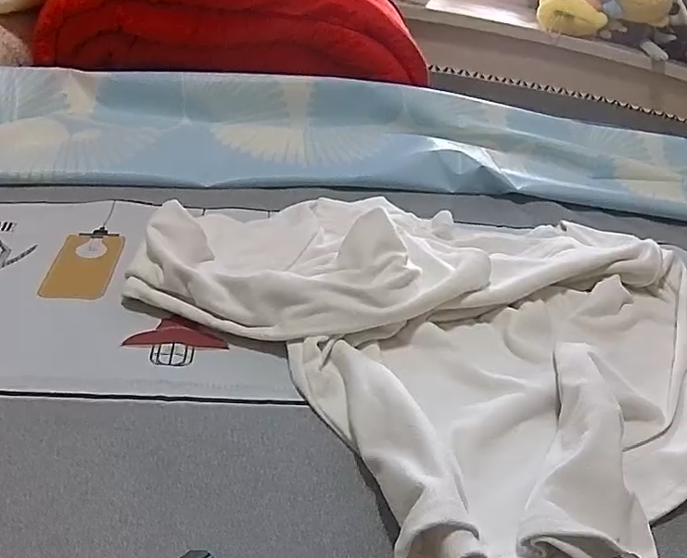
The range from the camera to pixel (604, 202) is 88 centimetres.
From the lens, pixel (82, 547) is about 33 centimetres away.
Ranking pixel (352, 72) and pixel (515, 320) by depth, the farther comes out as pixel (352, 72).
